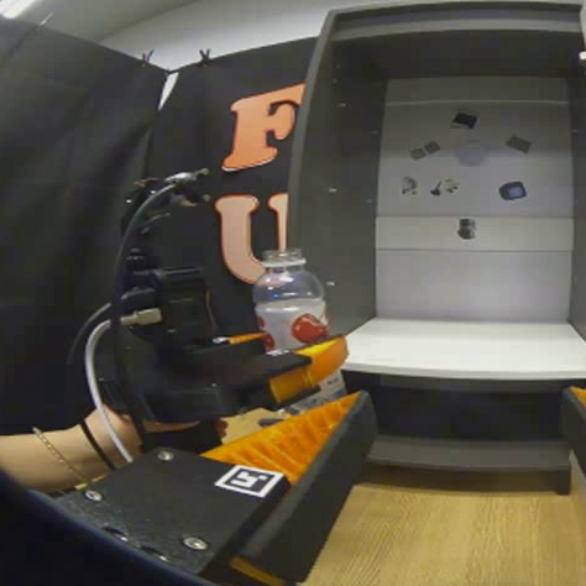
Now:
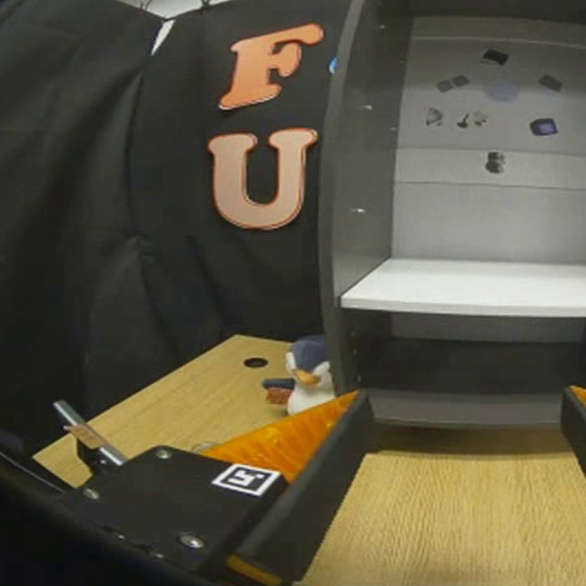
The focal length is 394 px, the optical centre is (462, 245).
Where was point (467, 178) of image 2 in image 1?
[442, 244]
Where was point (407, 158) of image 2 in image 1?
[385, 226]
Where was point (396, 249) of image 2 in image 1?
[380, 310]
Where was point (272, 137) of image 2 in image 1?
[271, 200]
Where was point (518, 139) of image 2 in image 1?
[489, 203]
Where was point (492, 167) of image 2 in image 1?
[464, 233]
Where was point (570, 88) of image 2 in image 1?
[538, 148]
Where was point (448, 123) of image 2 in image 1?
[422, 190]
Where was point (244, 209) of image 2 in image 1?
[251, 267]
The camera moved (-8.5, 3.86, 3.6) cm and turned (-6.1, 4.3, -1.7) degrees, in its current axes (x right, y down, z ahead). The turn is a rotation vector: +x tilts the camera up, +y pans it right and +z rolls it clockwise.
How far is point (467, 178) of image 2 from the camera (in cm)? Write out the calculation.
Same point in image 1: (442, 244)
Lens distortion: too large to triangulate
Depth by eye ~ 56.4 cm
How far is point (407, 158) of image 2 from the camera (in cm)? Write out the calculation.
Same point in image 1: (385, 226)
Lens distortion: too large to triangulate
Depth by eye ~ 56.0 cm
